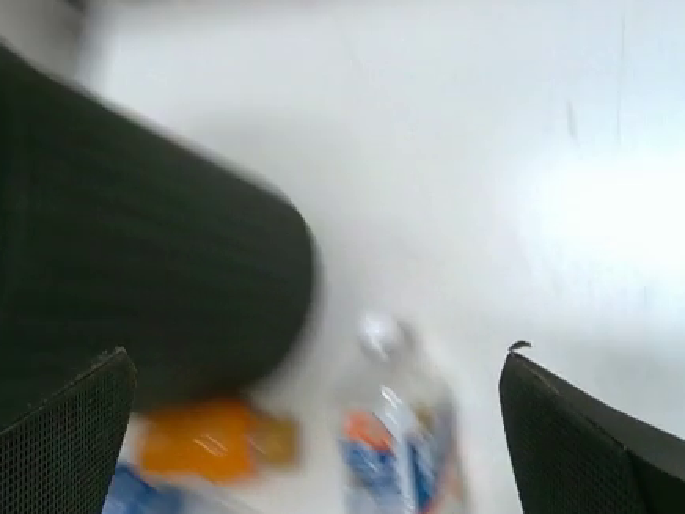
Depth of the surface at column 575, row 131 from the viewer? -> 408 millimetres.
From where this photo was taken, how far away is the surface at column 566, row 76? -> 417 millimetres.
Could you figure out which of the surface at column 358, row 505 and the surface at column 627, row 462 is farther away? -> The surface at column 358, row 505.
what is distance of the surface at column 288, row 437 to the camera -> 464 millimetres.
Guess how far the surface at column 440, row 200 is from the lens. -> 451 millimetres.
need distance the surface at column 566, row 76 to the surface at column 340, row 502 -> 342 millimetres.
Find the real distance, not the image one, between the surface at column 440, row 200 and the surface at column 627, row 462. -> 377 millimetres.
